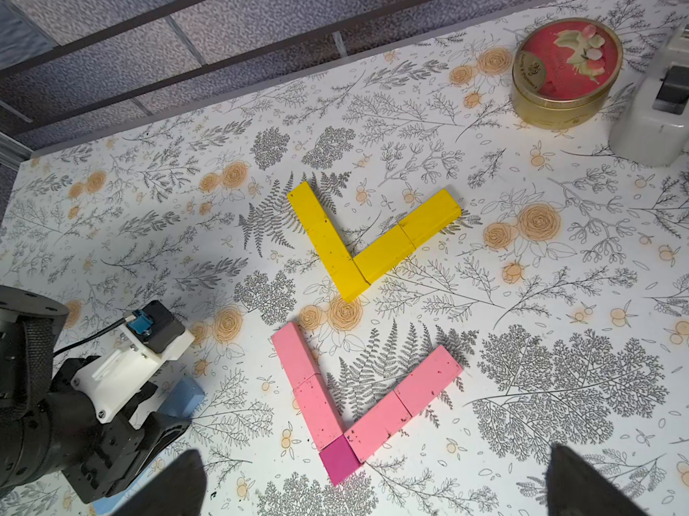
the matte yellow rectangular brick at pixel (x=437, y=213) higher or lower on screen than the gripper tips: Higher.
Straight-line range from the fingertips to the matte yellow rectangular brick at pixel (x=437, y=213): 30 cm.
